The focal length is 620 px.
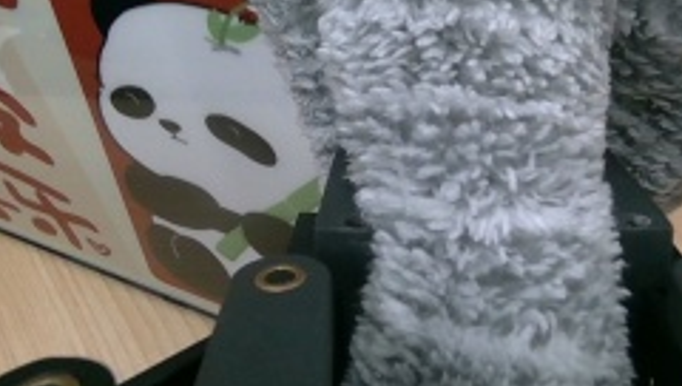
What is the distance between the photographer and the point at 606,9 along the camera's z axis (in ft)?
0.235

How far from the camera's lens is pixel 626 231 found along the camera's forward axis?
0.073 meters

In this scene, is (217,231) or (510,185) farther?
(217,231)

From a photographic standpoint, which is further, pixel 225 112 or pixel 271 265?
pixel 225 112

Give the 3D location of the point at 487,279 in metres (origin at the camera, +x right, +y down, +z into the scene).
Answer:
(0.017, 0.010, 0.070)

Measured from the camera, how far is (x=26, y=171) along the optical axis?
259 millimetres

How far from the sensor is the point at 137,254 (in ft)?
0.875

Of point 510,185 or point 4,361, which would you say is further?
point 4,361

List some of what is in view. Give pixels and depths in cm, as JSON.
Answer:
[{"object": "cloth", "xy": [498, 92], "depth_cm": 6.8}, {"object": "board", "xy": [29, 49], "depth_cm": 19.2}]

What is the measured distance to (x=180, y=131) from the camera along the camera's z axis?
7.31 inches

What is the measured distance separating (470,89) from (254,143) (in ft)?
0.361

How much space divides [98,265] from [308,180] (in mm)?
165

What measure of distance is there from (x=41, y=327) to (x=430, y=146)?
0.279m

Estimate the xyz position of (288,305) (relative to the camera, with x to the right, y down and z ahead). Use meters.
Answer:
(-0.005, 0.012, 0.070)

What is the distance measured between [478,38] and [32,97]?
18.6cm

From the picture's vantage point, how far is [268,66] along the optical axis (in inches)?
5.78

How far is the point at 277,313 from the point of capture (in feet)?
0.226

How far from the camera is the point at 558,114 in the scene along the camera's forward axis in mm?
68
